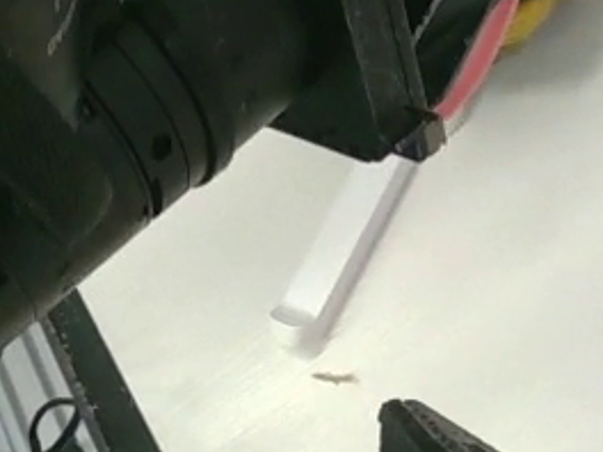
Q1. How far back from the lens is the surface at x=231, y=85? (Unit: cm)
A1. approx. 22 centimeters

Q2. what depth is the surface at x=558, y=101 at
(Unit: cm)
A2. approx. 66 centimeters

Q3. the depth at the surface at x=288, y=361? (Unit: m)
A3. approx. 0.64 meters

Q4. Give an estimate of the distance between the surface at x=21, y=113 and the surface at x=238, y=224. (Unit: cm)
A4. approx. 55 centimeters

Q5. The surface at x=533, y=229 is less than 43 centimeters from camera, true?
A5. no

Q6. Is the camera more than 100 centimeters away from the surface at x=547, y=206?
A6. no

